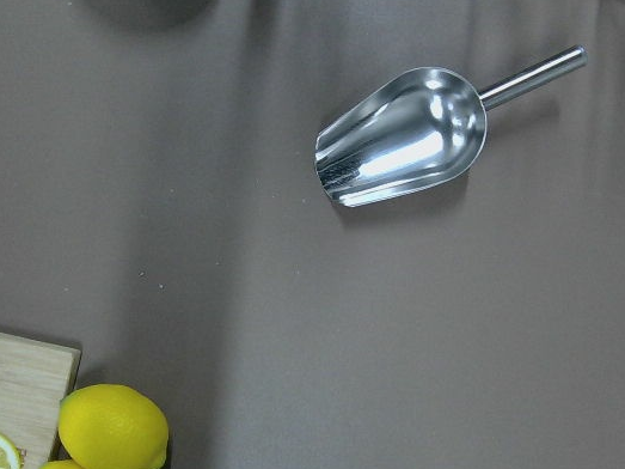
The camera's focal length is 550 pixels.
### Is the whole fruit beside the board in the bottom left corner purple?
No, the whole fruit beside the board is yellow.

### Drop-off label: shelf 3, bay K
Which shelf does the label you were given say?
Shelf 3

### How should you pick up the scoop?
Grip it by its narrow handle.

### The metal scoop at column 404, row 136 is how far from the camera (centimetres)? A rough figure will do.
47 centimetres

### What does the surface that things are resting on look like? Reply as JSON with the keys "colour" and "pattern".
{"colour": "grey", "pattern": "plain"}

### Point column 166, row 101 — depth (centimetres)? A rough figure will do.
50 centimetres

